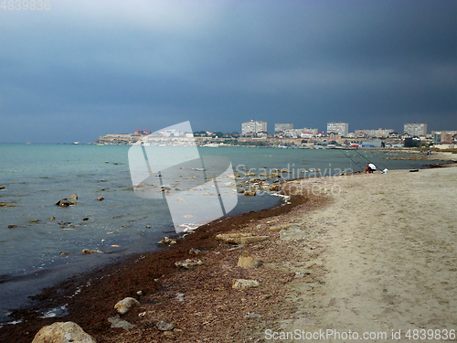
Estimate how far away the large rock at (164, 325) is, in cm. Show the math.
Opposite edges: (156, 323), (173, 329)
Physical span ≈ 30.0 cm
Span in pixels = sqrt((173 - 156)^2 + (329 - 323)^2) = 18 px
Focal length ≈ 280 px
Depth = focal length * physical span / span in pixels = 280 * 30.0 / 18 = 466.7 cm
